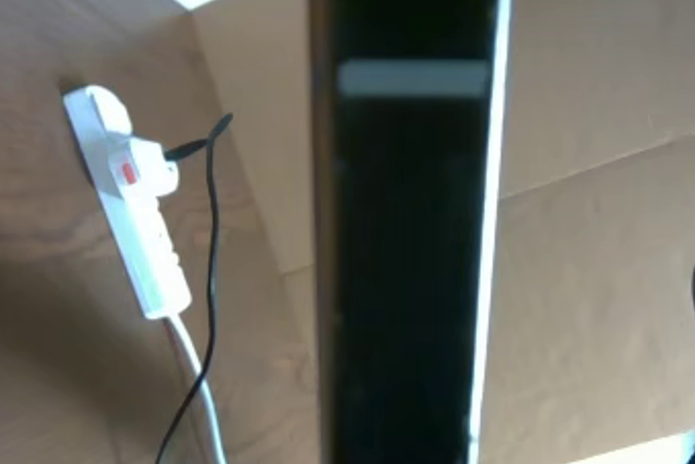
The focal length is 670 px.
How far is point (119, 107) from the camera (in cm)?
58.6
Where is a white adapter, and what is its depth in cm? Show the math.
Pixel: (133, 176)
Edge pixels: (101, 89), (185, 306)
Span in the image = √((185 − 101)² + (306 − 89)²) = 233 px
Physical span ≈ 20.2 cm
Depth = focal length × physical span ÷ span in the image = 670 × 20.2 ÷ 233 = 58.1 cm
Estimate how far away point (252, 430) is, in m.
0.736
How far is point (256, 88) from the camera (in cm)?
98.2
